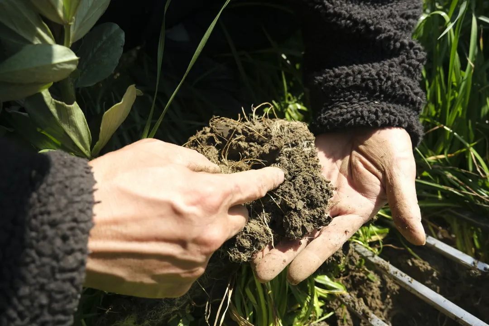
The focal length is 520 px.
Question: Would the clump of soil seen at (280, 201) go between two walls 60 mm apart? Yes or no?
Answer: No.

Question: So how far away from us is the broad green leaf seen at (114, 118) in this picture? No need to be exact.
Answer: 381 mm.

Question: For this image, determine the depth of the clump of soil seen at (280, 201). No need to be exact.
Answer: 439 mm.

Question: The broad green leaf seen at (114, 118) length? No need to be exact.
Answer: 59 mm.

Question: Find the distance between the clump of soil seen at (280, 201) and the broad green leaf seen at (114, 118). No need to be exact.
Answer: 152 mm.

